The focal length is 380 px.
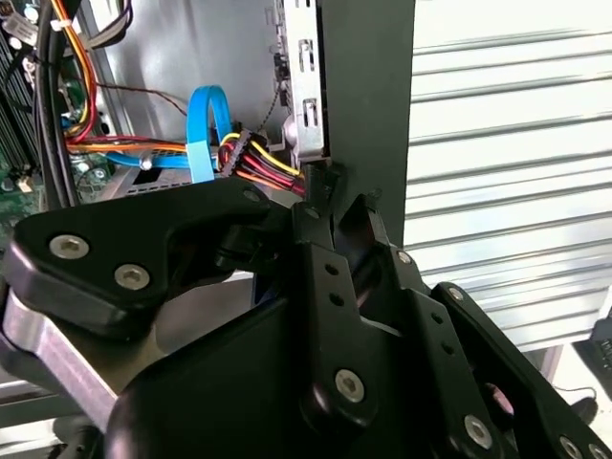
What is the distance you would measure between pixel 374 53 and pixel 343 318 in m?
0.111

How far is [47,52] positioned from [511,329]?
0.567m

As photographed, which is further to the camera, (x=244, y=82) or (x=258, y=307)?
(x=244, y=82)

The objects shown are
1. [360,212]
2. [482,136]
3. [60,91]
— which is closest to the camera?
[360,212]

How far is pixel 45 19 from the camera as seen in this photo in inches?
7.58

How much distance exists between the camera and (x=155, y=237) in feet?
0.264

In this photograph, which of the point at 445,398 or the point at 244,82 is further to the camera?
the point at 244,82

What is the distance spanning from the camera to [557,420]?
84mm

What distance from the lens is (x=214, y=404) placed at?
0.059m

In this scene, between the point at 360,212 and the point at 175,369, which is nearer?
the point at 175,369

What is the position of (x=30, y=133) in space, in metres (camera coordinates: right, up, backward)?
(-0.206, 0.070, -0.280)

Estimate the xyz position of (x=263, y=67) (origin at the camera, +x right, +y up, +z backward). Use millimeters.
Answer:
(-33, 129, -303)

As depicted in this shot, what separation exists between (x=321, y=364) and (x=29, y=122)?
0.312m

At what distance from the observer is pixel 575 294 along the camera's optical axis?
493 mm

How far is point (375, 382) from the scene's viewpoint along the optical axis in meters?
0.070

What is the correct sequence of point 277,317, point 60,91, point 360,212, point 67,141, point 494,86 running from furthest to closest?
point 494,86
point 60,91
point 67,141
point 360,212
point 277,317

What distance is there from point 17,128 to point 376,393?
1.066 ft

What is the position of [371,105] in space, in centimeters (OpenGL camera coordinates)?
(2.8, 5.0, -15.7)

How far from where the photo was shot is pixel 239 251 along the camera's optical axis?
4.27 inches

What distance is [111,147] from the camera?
245mm

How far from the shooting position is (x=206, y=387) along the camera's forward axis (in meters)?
0.061

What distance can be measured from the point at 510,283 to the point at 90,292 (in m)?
0.504

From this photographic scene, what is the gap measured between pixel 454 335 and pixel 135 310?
0.233ft
